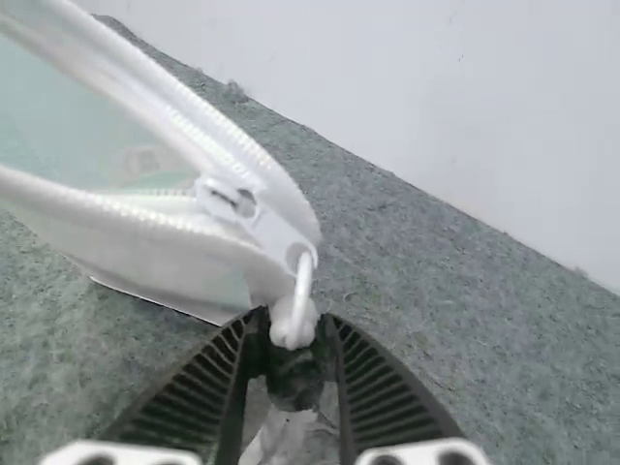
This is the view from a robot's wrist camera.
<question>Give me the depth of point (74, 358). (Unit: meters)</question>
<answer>approximately 0.238 m</answer>
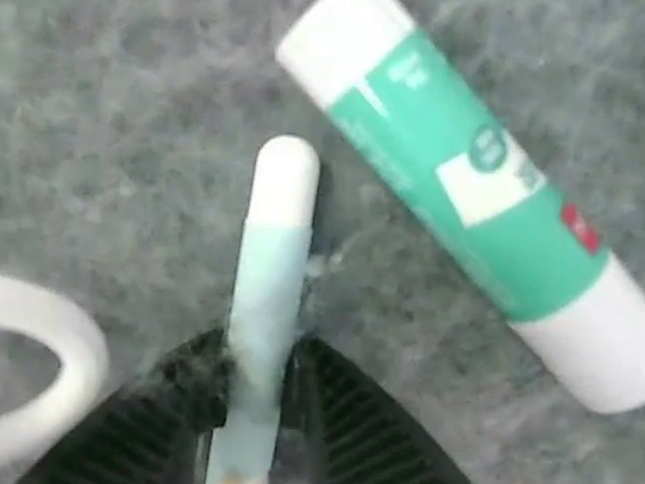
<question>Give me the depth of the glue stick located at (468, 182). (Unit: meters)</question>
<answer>approximately 0.097 m</answer>
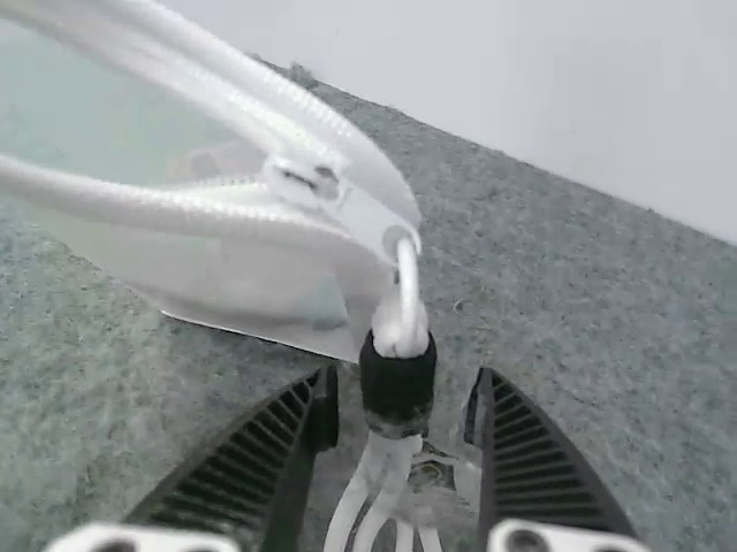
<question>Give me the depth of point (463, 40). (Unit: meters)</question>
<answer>approximately 0.425 m</answer>
